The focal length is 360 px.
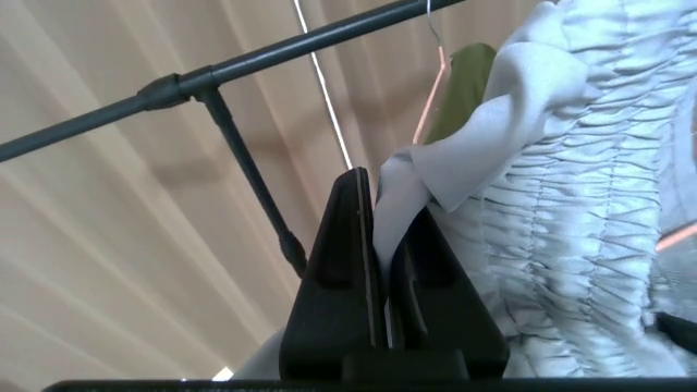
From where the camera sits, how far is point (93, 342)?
0.88 metres

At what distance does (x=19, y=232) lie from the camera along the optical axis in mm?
659

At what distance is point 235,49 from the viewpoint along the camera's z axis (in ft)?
1.77

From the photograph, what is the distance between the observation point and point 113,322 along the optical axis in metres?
0.85

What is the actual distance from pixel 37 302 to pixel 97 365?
0.29 m

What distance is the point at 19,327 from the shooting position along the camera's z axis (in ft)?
2.63

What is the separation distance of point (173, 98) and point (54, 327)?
0.78 metres

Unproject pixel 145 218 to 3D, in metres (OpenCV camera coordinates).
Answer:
(-0.396, 0.048, 0.693)

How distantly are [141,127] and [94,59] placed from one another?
11.7 centimetres

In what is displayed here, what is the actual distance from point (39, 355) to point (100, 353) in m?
0.13

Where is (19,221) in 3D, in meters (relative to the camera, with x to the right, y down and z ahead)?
(-0.604, 0.052, 0.646)

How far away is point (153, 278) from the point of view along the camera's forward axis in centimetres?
79.2

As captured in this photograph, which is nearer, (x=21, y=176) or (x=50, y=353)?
(x=21, y=176)

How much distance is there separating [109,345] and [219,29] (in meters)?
0.85

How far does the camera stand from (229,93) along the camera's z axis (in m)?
0.59

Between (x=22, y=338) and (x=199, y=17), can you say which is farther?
(x=22, y=338)

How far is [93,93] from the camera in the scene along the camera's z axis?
1.761ft

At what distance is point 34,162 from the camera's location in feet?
1.93

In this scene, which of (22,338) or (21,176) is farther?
(22,338)

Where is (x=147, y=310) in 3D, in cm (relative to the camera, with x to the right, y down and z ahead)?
(-48.3, 28.5, 85.2)

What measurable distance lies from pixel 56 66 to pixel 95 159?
6.16 inches
